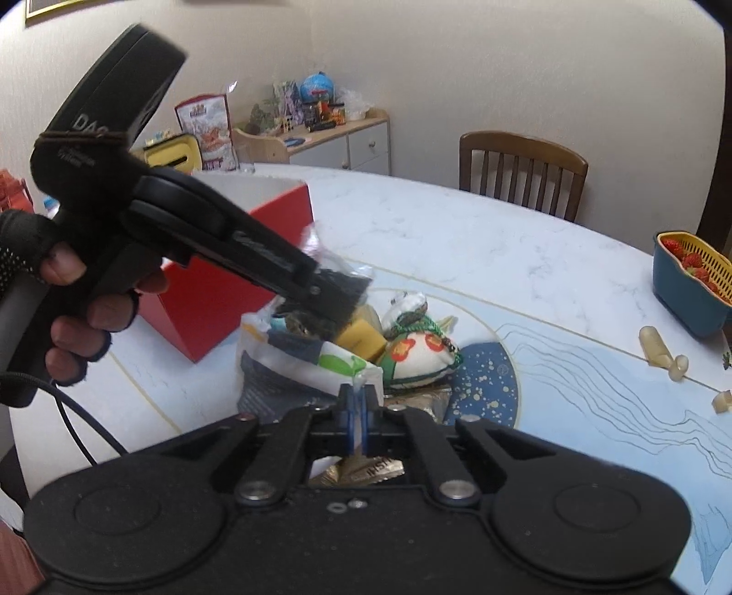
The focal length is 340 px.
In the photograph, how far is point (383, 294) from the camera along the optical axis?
0.375 m

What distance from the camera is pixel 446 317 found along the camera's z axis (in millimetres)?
340

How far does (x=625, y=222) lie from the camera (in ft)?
2.961

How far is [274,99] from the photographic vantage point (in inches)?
39.52

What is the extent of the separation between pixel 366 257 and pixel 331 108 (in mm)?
914

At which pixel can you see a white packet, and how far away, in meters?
[320,366], 0.144 meters

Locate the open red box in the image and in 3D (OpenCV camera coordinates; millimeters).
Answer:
(204, 304), at (-146, -9, 301)

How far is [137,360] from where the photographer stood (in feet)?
1.034

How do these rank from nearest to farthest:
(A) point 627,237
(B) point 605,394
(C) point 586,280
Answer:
(B) point 605,394, (C) point 586,280, (A) point 627,237

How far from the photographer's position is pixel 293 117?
1109 mm

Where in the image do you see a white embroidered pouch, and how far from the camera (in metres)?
[419,355], 0.251 metres

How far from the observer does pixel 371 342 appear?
267 mm

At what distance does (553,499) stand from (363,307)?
287 millimetres

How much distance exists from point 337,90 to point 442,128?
449mm

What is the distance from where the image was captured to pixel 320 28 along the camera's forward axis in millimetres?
1040

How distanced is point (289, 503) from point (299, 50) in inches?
59.77

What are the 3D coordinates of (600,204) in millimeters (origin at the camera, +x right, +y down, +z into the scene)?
(850, -381, 933)

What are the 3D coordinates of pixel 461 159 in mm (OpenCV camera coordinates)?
(352, -524, 1043)

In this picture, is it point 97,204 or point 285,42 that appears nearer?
point 97,204

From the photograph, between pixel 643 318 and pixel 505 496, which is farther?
pixel 643 318
